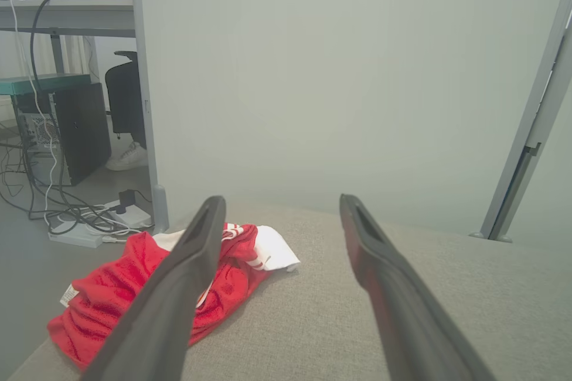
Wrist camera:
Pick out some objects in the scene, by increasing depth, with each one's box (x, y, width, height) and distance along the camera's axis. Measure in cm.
1. red and white cloth: [47, 224, 252, 146], 31.3 cm
2. white power strip: [49, 222, 54, 26], 103.6 cm
3. white power strip: [105, 200, 47, 29], 118.3 cm
4. black computer tower: [12, 83, 99, 103], 142.4 cm
5. white shoe: [105, 141, 43, 30], 179.9 cm

